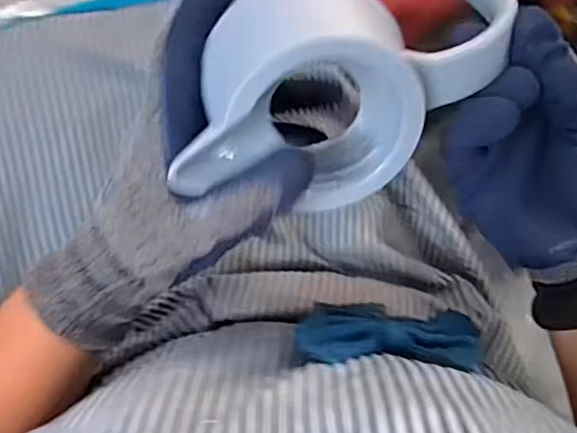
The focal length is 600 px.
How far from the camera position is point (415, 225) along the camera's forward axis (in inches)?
18.40

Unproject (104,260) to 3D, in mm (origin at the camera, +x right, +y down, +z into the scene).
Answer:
(-81, 19, 275)

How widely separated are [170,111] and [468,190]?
0.150 m

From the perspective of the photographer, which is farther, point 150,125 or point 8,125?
point 8,125

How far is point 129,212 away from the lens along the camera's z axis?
0.264m

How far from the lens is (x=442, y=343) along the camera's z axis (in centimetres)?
26.8

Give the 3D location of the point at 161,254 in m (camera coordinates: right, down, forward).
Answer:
(-0.054, 0.016, 0.261)

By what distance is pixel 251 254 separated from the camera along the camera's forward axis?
0.418 m

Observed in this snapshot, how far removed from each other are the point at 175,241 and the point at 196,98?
0.063 m

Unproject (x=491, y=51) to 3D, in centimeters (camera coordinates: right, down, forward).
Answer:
(8.9, -7.2, 25.3)

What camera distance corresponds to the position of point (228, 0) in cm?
25.1

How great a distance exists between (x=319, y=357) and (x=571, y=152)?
14.4 cm

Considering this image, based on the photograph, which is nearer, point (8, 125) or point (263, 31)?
point (263, 31)

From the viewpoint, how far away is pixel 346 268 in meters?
0.433

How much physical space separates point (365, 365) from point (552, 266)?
0.098 meters

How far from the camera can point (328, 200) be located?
27.5 centimetres

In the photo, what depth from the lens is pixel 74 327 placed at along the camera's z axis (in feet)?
0.927

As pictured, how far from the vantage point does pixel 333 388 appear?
0.806 feet

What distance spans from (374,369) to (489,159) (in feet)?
0.391

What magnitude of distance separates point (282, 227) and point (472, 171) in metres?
0.163
